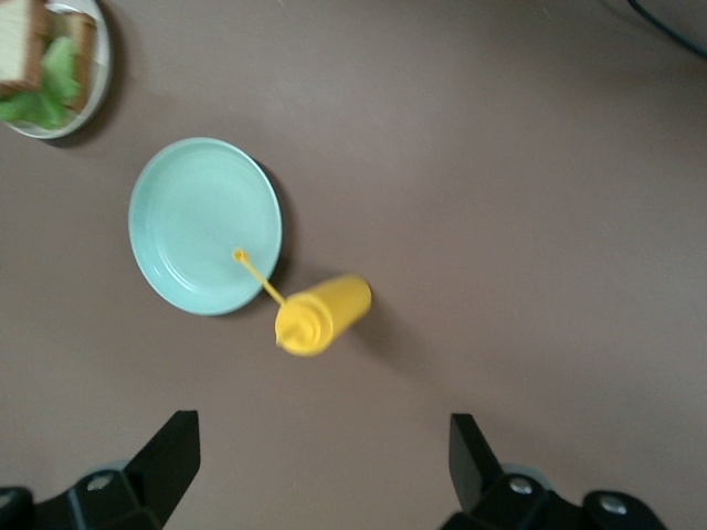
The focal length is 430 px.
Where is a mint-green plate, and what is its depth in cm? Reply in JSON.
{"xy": [204, 201], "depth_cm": 49.7}
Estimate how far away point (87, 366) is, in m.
0.580
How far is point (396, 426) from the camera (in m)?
0.467
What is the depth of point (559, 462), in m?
0.425
